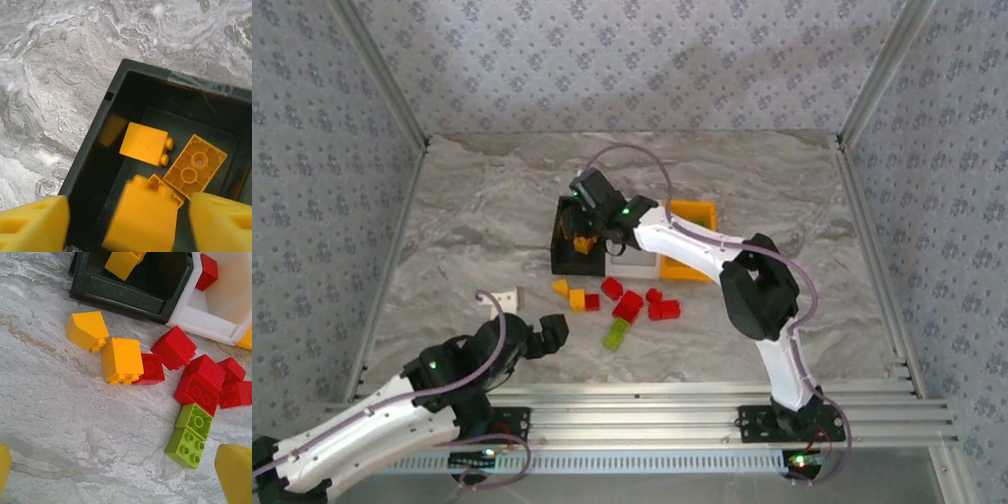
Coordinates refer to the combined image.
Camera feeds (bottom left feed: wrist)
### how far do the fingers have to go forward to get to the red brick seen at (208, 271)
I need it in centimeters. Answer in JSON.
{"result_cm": 29}

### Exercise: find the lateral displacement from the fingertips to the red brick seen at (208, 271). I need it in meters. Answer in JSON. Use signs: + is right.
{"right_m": 0.15}

